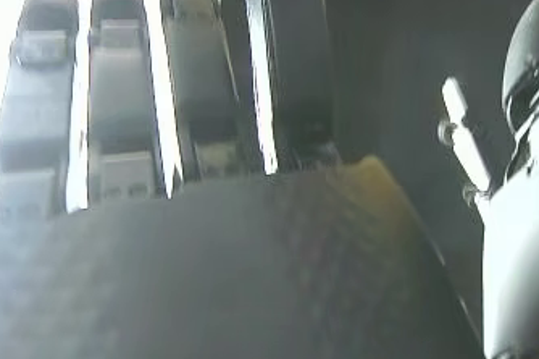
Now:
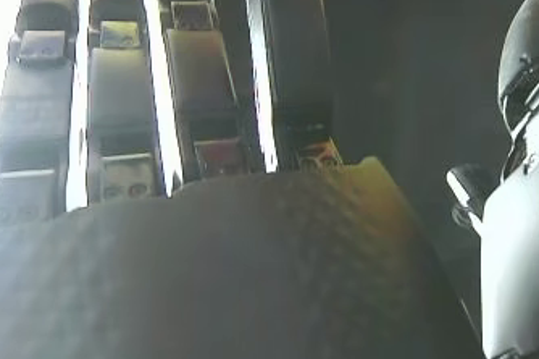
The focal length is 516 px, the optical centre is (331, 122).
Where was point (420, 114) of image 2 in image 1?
[406, 116]
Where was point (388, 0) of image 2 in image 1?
[384, 6]
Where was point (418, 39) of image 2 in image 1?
[410, 45]
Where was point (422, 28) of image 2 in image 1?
[414, 35]
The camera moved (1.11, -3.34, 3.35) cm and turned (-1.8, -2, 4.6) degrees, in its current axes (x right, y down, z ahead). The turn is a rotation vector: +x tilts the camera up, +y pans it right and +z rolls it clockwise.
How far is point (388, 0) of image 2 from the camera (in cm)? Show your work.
Same point in image 1: (384, 6)
Lens distortion: small
Corrected for the turn = (384, 6) rotated by (1.8, 2, -4.6) degrees = (392, -16)
Shift in y = -16 − 0 = -16 px
Pixels from centre = -16 − 122 = -138 px
Depth = (focal length × move down − pixels from centre × move ahead) ÷ shift = (516 × (-3.34) − (-138) × 3.35) ÷ (-16) = (-1723.44 − (-462.3)) ÷ (-16) = -1261.14 ÷ (-16) = 78.8 cm
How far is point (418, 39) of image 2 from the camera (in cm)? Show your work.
Same point in image 1: (410, 45)
Lens distortion: small
Corrected for the turn = (410, 45) rotated by (1.8, 2, -4.6) degrees = (422, 21)
Shift in y = 21 − 39 = -18 px
Pixels from centre = 21 − 122 = -101 px
Depth = (focal length × move down − pixels from centre × move ahead) ÷ shift = (516 × (-3.34) − (-101) × 3.35) ÷ (-18) = (-1723.44 − (-338.35)) ÷ (-18) = -1385.09 ÷ (-18) = 76.9 cm
